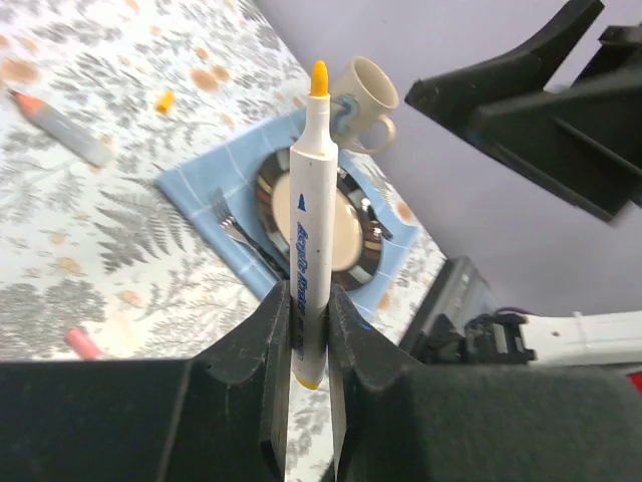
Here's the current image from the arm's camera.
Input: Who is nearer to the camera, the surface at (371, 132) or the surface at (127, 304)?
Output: surface at (127, 304)
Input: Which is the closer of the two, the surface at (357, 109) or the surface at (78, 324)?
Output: surface at (78, 324)
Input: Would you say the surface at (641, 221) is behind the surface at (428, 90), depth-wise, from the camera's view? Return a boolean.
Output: true
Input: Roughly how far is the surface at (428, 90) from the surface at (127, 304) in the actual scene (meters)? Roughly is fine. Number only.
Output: 0.31
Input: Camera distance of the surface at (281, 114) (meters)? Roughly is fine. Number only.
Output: 0.63
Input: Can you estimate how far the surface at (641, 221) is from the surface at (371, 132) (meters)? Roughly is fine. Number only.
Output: 0.48
